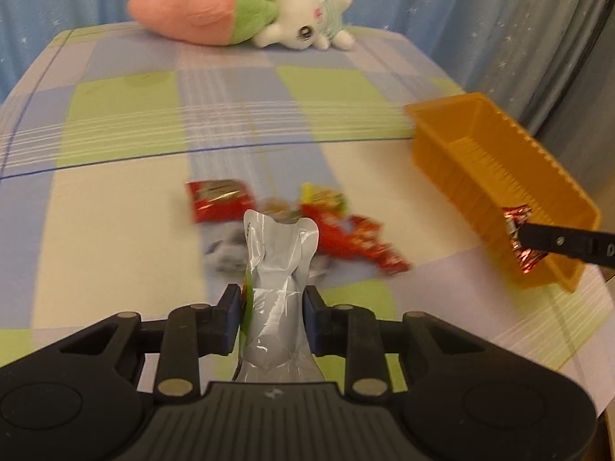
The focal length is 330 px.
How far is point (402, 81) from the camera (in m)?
0.514
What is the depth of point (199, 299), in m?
0.243
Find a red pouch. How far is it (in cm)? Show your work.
Location: (218, 200)
Edge pixels: (193, 202), (252, 197)
Apparent size = √((252 - 193)² + (202 - 197)²) = 59 px
Physical size ≈ 5.1 cm
Depth = focal length · physical size / apparent size = 330 · 5.1 / 59 = 28.5 cm
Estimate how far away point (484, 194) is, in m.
0.285
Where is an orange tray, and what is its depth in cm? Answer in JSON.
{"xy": [485, 163], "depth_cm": 40.8}
